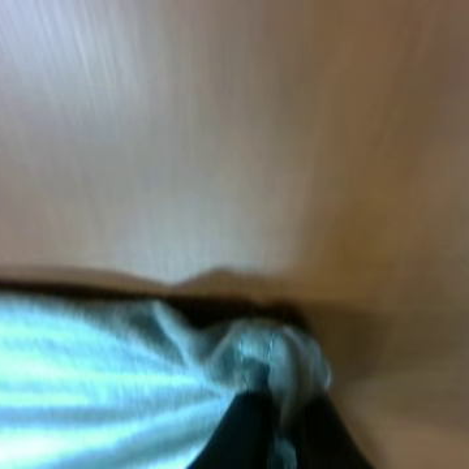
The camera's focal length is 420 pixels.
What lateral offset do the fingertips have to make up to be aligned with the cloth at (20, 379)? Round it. left 3 in
